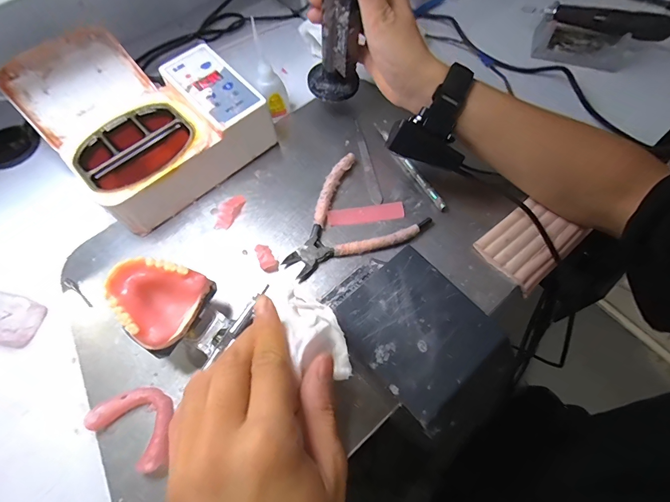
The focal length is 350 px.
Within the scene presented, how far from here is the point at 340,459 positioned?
0.171 m

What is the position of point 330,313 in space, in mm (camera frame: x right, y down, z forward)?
(-3, 38, 208)

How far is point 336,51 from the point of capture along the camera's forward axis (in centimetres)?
36.8

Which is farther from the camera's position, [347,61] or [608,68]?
[608,68]

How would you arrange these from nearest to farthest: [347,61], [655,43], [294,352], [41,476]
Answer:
1. [294,352]
2. [41,476]
3. [347,61]
4. [655,43]

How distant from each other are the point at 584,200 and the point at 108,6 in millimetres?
618

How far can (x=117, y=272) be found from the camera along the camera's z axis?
0.264m

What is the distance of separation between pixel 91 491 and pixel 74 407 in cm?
6.9

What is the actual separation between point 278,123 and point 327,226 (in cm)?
16.9

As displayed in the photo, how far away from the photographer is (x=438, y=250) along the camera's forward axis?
348mm

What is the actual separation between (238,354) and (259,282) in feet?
0.522

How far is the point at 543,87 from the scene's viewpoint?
460mm

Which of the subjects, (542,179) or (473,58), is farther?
(473,58)

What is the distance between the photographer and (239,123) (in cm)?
36.6

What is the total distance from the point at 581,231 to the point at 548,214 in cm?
3.5

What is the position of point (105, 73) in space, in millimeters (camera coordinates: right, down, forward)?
(-257, -198, 409)

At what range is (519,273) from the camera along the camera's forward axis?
326 mm

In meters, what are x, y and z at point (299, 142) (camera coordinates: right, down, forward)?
(-0.043, -0.131, 0.429)

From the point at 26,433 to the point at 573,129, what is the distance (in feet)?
1.755

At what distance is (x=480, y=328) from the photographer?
0.225 m

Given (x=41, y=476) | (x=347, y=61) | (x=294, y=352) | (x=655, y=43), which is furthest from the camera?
(x=655, y=43)

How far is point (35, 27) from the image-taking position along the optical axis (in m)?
0.469
